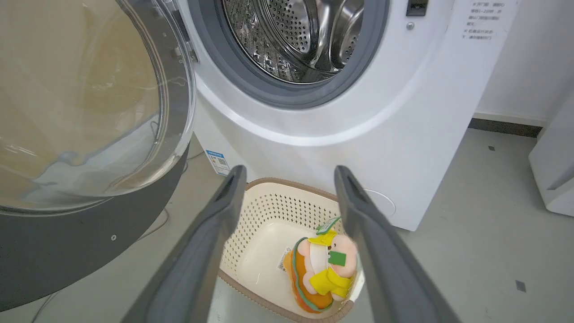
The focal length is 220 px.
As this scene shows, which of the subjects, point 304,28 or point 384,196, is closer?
point 384,196

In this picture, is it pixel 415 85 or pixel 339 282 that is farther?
pixel 339 282

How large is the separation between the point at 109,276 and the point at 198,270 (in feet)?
2.393

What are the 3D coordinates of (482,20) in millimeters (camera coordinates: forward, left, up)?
(225, -209, 148)

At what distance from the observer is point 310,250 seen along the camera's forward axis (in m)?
0.434

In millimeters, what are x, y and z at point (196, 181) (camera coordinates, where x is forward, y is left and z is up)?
(793, 320, -81)

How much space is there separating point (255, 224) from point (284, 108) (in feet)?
1.010

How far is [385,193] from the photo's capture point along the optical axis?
18.32 inches

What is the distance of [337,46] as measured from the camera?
68.1 centimetres

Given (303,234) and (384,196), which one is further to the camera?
(303,234)

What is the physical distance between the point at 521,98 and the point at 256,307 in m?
0.960

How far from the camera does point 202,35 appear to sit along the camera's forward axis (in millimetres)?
424

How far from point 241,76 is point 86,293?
0.669m

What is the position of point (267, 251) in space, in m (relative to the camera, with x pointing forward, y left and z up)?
(0.555, 0.045, -0.232)

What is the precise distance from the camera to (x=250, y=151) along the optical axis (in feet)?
1.897

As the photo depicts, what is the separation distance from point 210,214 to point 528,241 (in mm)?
730

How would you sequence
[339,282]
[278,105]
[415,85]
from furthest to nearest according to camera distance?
[278,105], [339,282], [415,85]

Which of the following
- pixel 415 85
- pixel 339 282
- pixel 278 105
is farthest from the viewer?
pixel 278 105

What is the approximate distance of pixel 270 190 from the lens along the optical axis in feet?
1.791

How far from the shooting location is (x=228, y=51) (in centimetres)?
46.0

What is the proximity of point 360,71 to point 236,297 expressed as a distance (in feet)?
1.715

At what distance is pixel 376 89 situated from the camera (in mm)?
346

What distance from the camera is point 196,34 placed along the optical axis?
42.9 cm
